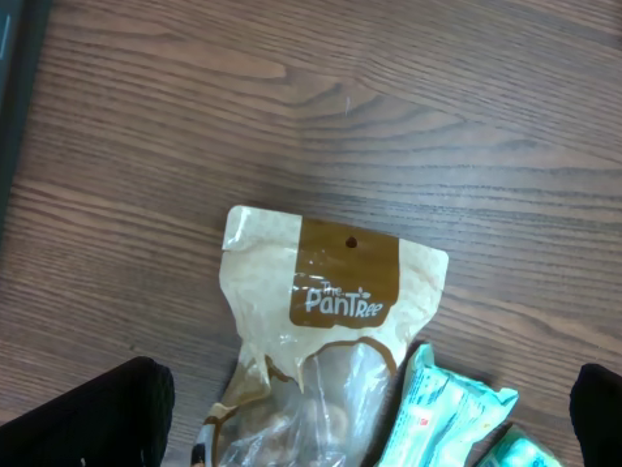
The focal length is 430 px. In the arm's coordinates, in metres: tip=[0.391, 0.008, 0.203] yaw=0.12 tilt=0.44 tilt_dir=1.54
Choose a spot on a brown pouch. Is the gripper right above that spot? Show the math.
Brown pouch: at (334, 291)
Going straight down, the gripper lands at: (346, 284)
Offset right in the image ≈ -0.006 m
Offset up in the image ≈ -0.003 m
Image right, in the arm's axes = (cos(yaw), sin(yaw)) = (cos(0.12), sin(0.12)) = (0.993, 0.120)
Image up, in the arm's axes = (-sin(yaw), cos(yaw)) = (-0.120, 0.993)
Move = offset right · image right + offset up · image up = -0.006 · (0.993, 0.120) + (-0.003) · (-0.120, 0.993) = (-0.006, -0.004) m
New position = tip + move = (0.391, 0.008) + (-0.006, -0.004) = (0.385, 0.004) m
Distance to move = √((-0.006)² + (-0.004)²) = 0.007 m
Lined up (within 0.02 m)? 0.007 < 0.02, so yes
